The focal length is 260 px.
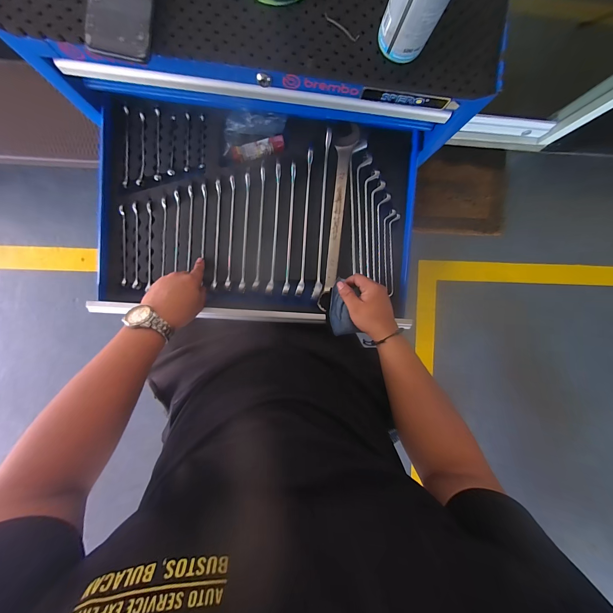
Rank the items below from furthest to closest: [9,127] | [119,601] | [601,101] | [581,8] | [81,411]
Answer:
1. [581,8]
2. [601,101]
3. [9,127]
4. [81,411]
5. [119,601]

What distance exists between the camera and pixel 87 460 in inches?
12.52

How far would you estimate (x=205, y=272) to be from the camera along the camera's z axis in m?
0.506

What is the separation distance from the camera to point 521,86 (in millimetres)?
1559

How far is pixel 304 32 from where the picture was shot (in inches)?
13.52

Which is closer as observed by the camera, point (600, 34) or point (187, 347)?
point (187, 347)

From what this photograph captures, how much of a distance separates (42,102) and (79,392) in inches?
48.71

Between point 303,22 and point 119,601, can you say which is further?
point 303,22

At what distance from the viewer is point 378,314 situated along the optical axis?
436 millimetres

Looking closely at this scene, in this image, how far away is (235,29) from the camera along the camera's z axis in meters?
0.338

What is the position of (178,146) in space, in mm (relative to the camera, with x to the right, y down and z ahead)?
(-242, -303, 492)

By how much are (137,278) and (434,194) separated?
4.372 feet

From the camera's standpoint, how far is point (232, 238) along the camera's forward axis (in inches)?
20.08

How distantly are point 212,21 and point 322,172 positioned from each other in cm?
25.3

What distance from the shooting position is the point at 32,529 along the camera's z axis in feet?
0.764

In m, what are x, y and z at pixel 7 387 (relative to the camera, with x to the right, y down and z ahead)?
(-1.472, 0.399, 1.281)

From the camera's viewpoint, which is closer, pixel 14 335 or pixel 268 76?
pixel 268 76

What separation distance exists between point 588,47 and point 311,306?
1.956 m

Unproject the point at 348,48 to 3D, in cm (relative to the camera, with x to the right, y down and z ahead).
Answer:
(5.7, -34.8, 35.1)

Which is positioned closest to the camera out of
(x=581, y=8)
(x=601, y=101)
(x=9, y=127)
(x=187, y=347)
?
(x=187, y=347)

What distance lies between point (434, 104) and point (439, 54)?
56mm

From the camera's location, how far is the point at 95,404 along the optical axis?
0.329 m

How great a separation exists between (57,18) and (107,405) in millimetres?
486
